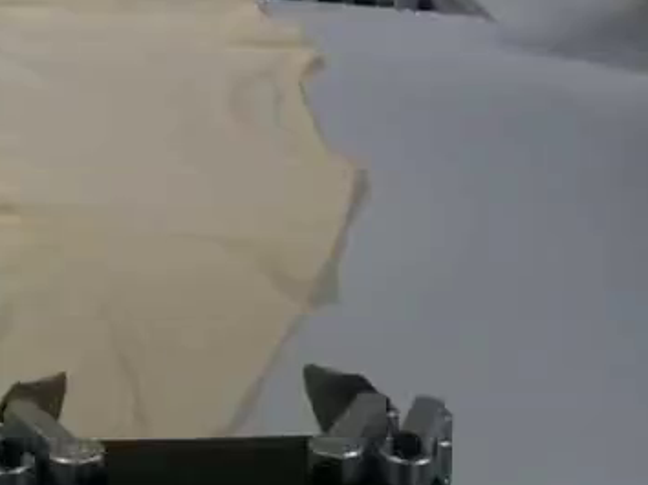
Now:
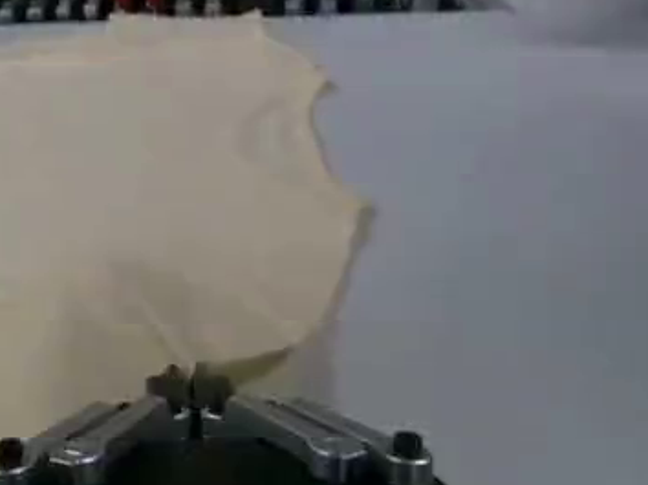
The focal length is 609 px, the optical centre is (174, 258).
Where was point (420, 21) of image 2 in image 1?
[402, 16]
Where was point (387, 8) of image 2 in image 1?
[368, 4]
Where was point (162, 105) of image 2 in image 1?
[139, 69]
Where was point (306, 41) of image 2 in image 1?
[289, 23]
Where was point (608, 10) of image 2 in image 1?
[580, 26]
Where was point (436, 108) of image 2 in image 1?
[412, 100]
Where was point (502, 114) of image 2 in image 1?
[475, 111]
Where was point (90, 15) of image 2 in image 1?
out of view
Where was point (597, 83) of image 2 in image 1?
[566, 92]
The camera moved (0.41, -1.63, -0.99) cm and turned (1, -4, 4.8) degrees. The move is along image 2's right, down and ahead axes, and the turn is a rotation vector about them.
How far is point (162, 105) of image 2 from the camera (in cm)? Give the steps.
In image 1: (139, 69)
Lens distortion: small
With the camera's turn undone = (139, 69) rotated by (-1, 4, -4.8) degrees = (166, 83)
Disparity in y = 83 - 105 = -22 px
Pixels from centre = 83 - 258 = -175 px
Depth = (focal length * move down - pixels from centre * move ahead) / disparity = (609 * (-1.63) - (-175) * (-0.99)) / (-22) = (-992.67 - 173.25) / (-22) = -1165.92 / (-22) = 53.0 cm
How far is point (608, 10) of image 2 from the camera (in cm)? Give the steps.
In image 1: (580, 26)
Lens distortion: too large to triangulate
Estimated depth ≈ 65.6 cm
